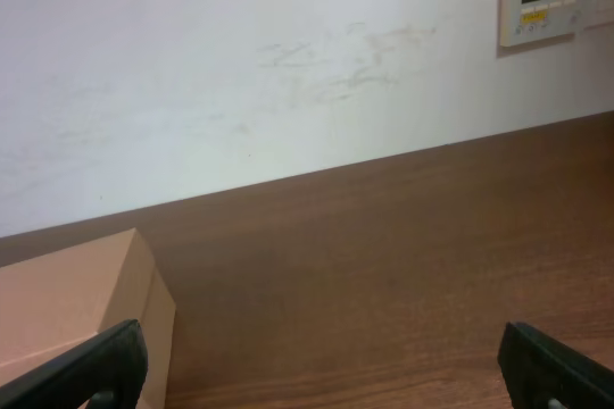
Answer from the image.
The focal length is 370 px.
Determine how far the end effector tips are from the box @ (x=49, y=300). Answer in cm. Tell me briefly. The box sits 26.2 centimeters from the gripper's fingertips.
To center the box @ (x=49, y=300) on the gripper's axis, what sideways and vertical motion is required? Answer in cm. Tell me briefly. The gripper should go 19.9 centimeters left and 10.2 centimeters down.
